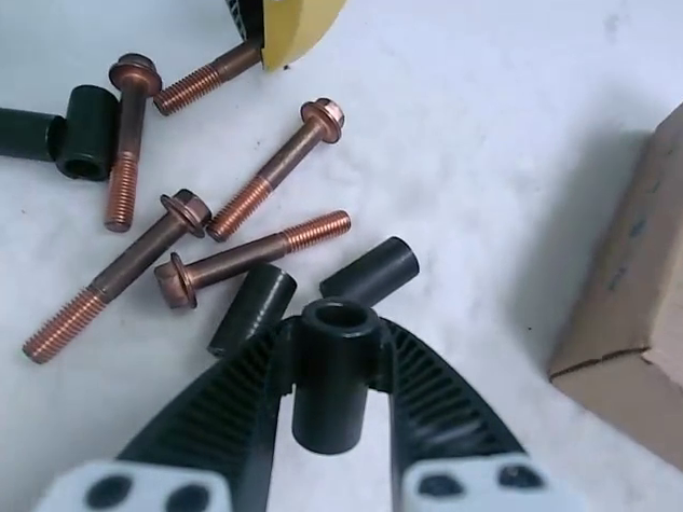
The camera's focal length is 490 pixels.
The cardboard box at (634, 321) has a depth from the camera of 15 cm.
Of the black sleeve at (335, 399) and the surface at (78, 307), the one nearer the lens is the black sleeve at (335, 399).
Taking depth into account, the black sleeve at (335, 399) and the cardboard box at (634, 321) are 10 cm apart.
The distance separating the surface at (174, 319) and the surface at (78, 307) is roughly 3 cm.
